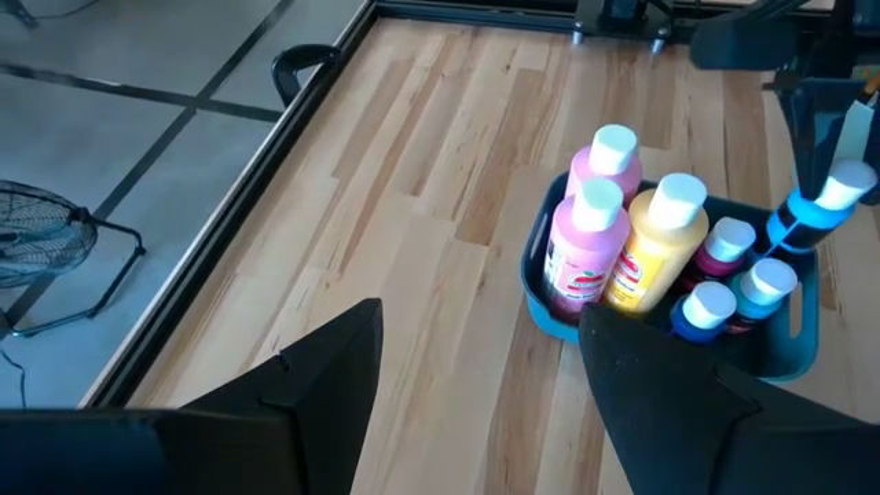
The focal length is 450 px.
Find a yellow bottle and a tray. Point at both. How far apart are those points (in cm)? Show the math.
Yellow bottle: at (667, 213), depth ≈ 26.5 cm
Tray: at (772, 352), depth ≈ 33.3 cm
Gap across the image ≈ 15.1 cm
Depth gap = 33.3 - 26.5 = 6.8 cm
Total distance = √(gap across the image² + depth gap²) = √(15.1² + 6.8²) = 16.6 cm
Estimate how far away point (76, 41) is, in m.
2.403
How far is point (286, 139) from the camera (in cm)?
55.2
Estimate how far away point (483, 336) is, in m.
0.402
